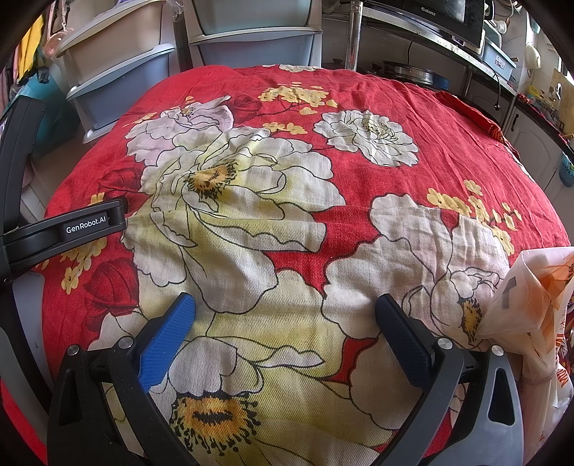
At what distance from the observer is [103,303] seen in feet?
0.310

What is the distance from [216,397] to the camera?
7.8 centimetres

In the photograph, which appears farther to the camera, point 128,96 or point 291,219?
point 128,96

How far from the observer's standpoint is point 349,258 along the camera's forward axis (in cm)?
11.3

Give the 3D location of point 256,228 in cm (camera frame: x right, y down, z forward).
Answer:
(-1.6, -0.4, 11.9)

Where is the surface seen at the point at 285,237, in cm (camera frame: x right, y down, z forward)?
(0.0, 0.1, 11.7)

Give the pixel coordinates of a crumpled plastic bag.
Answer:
(538, 298)

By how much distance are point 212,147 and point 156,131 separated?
0.079m

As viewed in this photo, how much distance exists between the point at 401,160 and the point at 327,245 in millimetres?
123

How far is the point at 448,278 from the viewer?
0.351ft

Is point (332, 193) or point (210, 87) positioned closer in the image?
point (332, 193)

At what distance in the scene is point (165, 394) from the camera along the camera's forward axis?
0.074m

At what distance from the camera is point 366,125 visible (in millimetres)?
203

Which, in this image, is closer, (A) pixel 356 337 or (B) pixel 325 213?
(A) pixel 356 337

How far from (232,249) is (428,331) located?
0.103m

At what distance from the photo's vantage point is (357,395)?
0.079 metres

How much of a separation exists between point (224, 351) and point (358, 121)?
0.784 feet

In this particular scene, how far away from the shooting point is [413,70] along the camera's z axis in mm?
593
